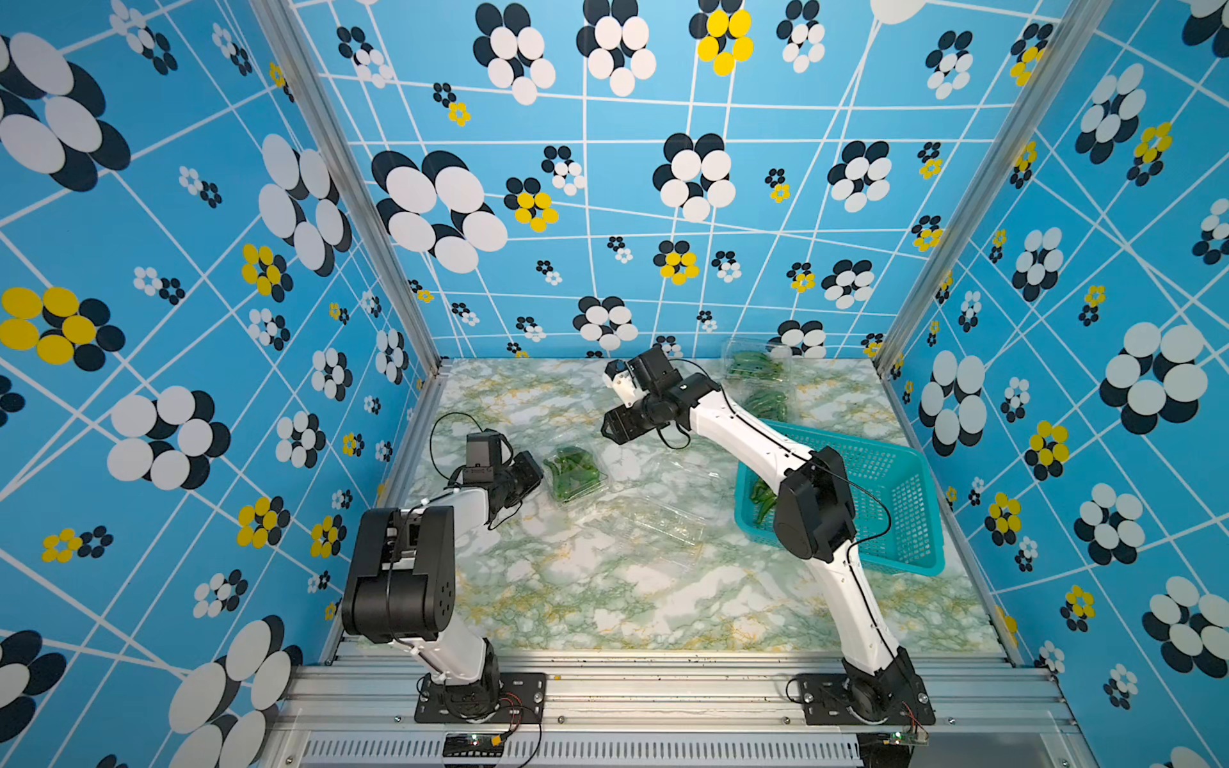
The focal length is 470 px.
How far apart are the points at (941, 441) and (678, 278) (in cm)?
69.2
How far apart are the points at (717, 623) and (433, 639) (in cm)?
51.4
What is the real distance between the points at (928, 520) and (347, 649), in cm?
105.1
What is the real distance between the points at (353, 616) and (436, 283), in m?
0.81
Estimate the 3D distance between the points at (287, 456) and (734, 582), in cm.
79.2
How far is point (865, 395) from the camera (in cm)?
115.8
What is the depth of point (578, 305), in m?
1.14
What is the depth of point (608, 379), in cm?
88.4
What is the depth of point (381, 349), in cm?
103.7
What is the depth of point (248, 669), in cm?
70.0
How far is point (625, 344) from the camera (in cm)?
123.4
